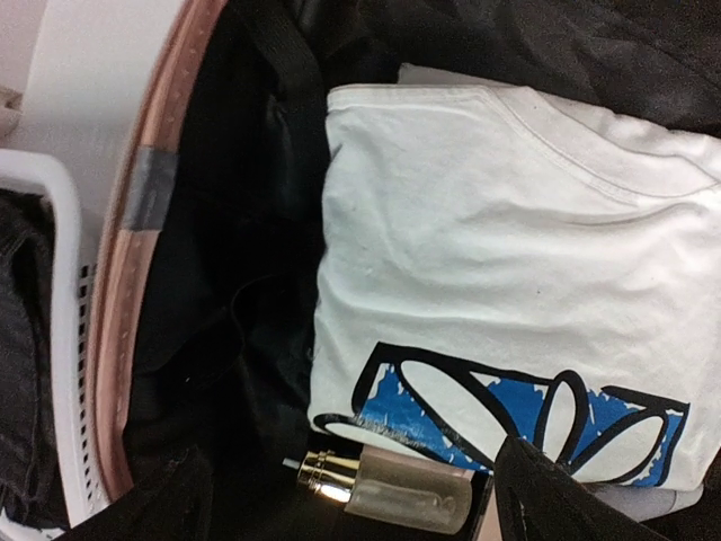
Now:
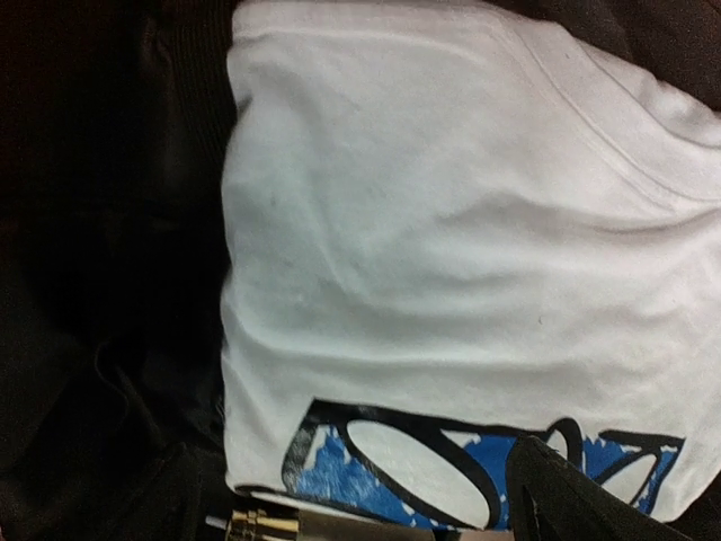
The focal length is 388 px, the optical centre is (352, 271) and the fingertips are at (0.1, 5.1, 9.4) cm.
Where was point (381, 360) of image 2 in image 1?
[425, 316]
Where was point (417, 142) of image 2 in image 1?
[441, 170]
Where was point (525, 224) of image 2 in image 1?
[519, 222]
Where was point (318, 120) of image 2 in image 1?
[380, 158]
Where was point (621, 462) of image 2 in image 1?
[628, 419]
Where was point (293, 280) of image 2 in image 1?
[366, 258]
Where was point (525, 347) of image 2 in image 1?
[529, 311]
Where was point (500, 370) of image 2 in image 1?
[512, 327]
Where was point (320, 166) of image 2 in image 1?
[382, 186]
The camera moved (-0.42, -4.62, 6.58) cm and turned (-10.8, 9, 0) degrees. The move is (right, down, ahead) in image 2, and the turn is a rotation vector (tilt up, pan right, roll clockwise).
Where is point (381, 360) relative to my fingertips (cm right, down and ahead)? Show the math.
Match in image 1: (425, 316)
Lens distortion: small
Corrected for the turn = (425, 316) rotated by (10.8, -9, 0) degrees = (363, 242)
Shift in y = 242 - 360 = -118 px
Pixels from centre = 242 - 271 = -29 px
Depth = (focal length × move down - pixels from centre × move ahead) / shift = (388 × (-4.62) - (-29) × 6.58) / (-118) = (-1792.56 - (-190.82)) / (-118) = -1601.74 / (-118) = 13.6 cm
Right of the camera = (x - centre x) × depth / focal length = (381 - 352) × 13.6 / 388 = 1.0 cm
Down from the camera = (y - centre y) × depth / focal length = (360 - 271) × 13.6 / 388 = 3.1 cm
From the fingertips = (right, down, depth) - fingertips = (1.0, 3.1, 13.6) - (0.1, 5.1, 9.4) = (0.9, -2.0, 4.2) cm
Between the fingers? no
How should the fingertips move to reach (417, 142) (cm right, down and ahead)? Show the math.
Match in image 1: (441, 170)
Lens distortion: small
Corrected for the turn = (441, 170) rotated by (10.8, -9, 0) degrees = (382, 90)
Shift in y = 90 - 142 = -52 px
Pixels from centre = 90 - 271 = -181 px
Depth = (focal length × move down - pixels from centre × move ahead) / shift = (388 × (-4.62) - (-181) × 6.58) / (-52) = (-1792.56 - (-1190.98)) / (-52) = -601.58 / (-52) = 11.6 cm
Right of the camera ≈ 2.0 cm
Down from the camera ≈ -4.0 cm
From the fingertips = (right, down, depth) - fingertips = (2.0, -4.0, 11.6) - (0.1, 5.1, 9.4) = (1.9, -9.1, 2.2) cm
Between the fingers? no
